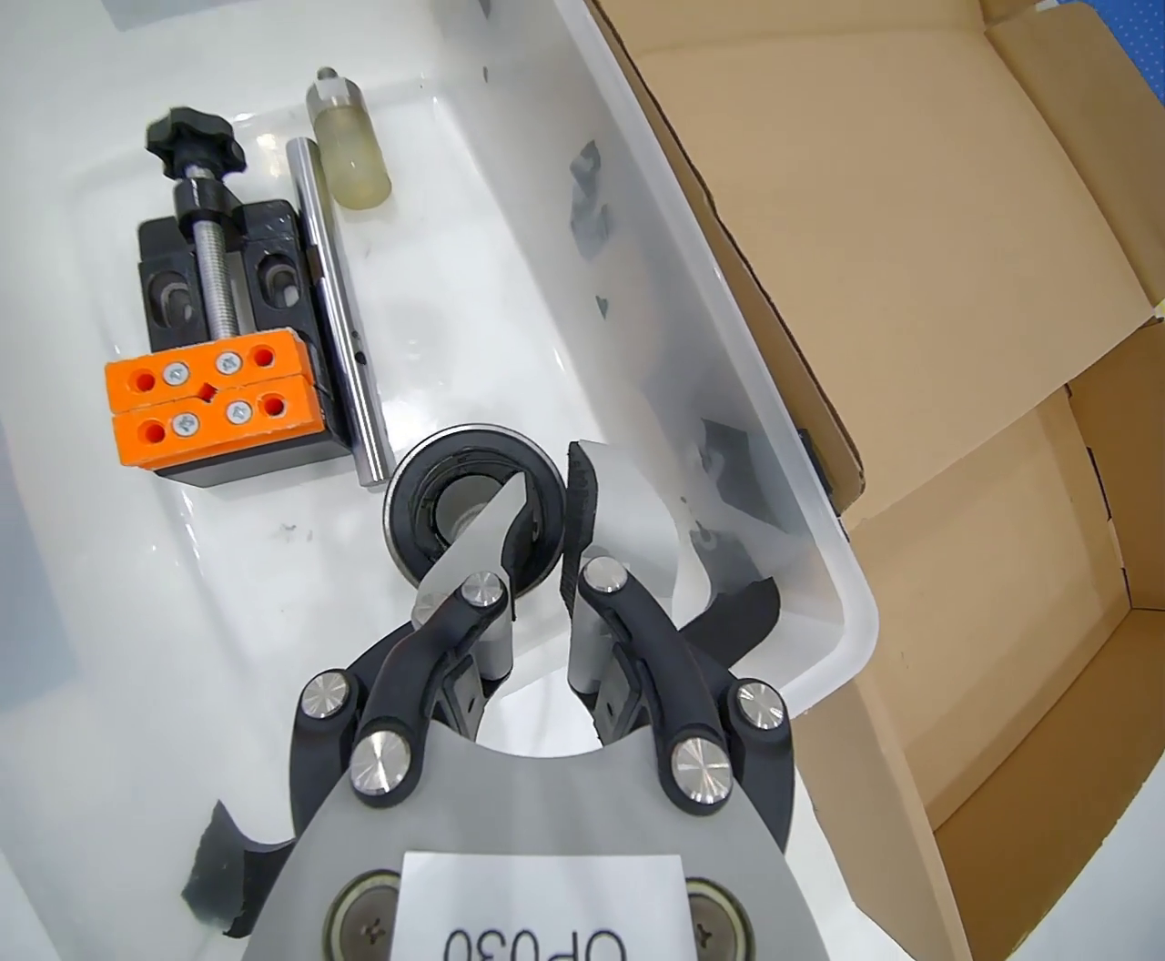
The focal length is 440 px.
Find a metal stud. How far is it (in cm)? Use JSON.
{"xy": [349, 160], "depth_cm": 18.1}
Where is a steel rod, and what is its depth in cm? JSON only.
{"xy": [334, 309], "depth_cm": 17.9}
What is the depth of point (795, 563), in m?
0.127
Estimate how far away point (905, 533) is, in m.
0.233
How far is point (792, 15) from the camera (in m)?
0.193
